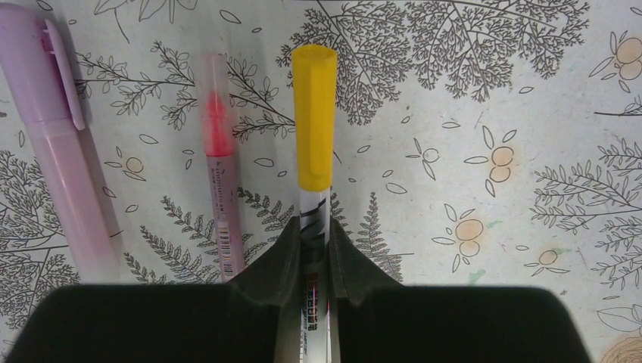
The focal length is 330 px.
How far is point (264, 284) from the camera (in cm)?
7.8
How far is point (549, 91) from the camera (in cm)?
13.3
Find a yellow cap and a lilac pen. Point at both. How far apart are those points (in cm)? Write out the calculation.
Yellow cap: pixel (313, 57), depth ≈ 7.6 cm
Lilac pen: pixel (34, 62), depth ≈ 11.5 cm
Offset in the image plane ≈ 10.2 cm
Depth offset = 11.5 - 7.6 = 3.9 cm
Total distance = √(offset in the image plane² + depth offset²) = √(10.2² + 3.9²) = 10.9 cm
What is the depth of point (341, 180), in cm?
14.6
